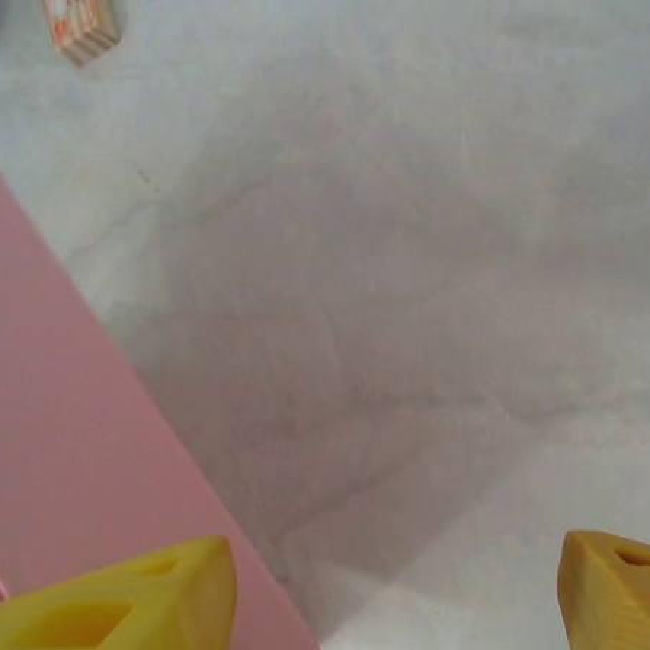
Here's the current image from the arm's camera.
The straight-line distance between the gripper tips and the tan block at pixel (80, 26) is three hundred eleven millimetres.
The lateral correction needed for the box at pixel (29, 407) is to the left.
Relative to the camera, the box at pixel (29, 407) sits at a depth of one hundred seven millimetres.
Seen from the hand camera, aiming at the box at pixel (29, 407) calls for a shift up.
